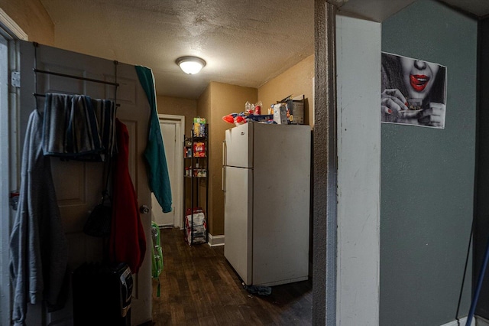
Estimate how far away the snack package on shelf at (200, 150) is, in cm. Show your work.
Edges: (199, 141), (199, 157)
True span ≈ 25.3 cm
Span in the image = 157 − 141 = 16 px
Focal length ≈ 220 px
Depth = focal length × true span ÷ span in the image = 220 × 25.3 ÷ 16 = 347.9 cm
